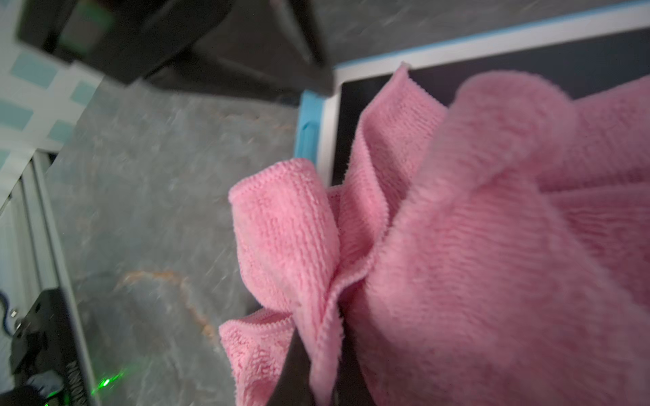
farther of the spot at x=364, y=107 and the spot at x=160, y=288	The spot at x=160, y=288.
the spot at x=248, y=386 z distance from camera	9.5 centimeters.
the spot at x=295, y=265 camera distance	7.5 centimeters.
